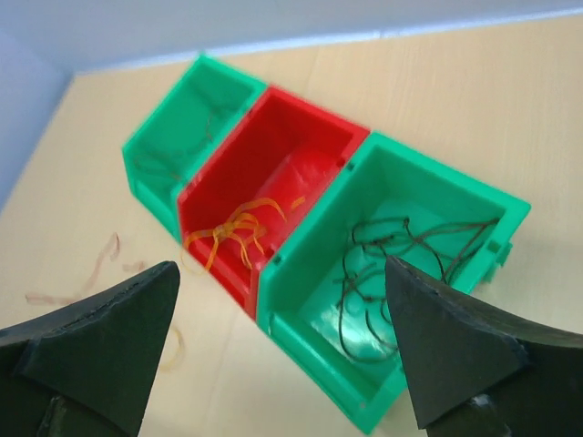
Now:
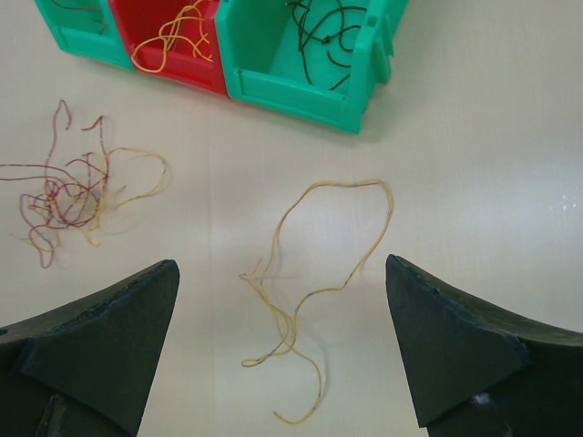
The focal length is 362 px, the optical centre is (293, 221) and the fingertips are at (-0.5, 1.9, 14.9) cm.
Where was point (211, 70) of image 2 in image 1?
[247, 296]
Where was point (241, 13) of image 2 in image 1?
[288, 270]
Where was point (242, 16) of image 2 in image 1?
[289, 273]
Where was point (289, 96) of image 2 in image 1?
[310, 365]
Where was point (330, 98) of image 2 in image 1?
[349, 393]
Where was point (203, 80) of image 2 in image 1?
[238, 297]
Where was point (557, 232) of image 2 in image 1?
out of view
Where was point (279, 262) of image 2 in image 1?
out of view
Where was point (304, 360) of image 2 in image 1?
out of view
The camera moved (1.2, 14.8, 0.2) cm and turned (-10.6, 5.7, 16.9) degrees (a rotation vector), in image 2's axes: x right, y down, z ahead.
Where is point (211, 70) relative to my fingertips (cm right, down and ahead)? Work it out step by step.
Match in image 1: (247, 296)
Lens distortion: small
Corrected for the turn = (247, 296) rotated by (10.6, -5.7, -16.9) degrees = (226, 245)
Disparity in y = 245 − 70 = 175 px
Pixels from centre = 245 − 221 = 24 px
Depth = (focal length × move down − pixels from centre × move ahead) / disparity = (362 × 14.8 − 24 × 0.2) / 175 = (5357.6 − 4.8) / 175 = 5352.8 / 175 = 30.6 cm
Right of the camera ≈ -7.0 cm
Down from the camera ≈ -12.9 cm
Offset = (right, down, depth) − fingertips = (-7.0, -12.9, 30.6) − (-0.5, 1.9, 14.9) = (-6.5, -14.8, 15.7) cm
Between the fingers? no
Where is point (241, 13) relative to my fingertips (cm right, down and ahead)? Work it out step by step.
Match in image 1: (288, 270)
Lens distortion: small
Corrected for the turn = (288, 270) rotated by (10.6, -5.7, -16.9) degrees = (257, 208)
Disparity in y = 208 − 13 = 195 px
Pixels from centre = 208 − 221 = -13 px
Depth = (focal length × move down − pixels from centre × move ahead) / disparity = (362 × 14.8 − (-13) × 0.2) / 195 = (5357.6 − (-2.6)) / 195 = 5360.2 / 195 = 27.5 cm
Right of the camera ≈ -4.0 cm
Down from the camera ≈ -16.0 cm
Offset = (right, down, depth) − fingertips = (-4.0, -16.0, 27.5) − (-0.5, 1.9, 14.9) = (-3.5, -17.9, 12.6) cm
Between the fingers? no
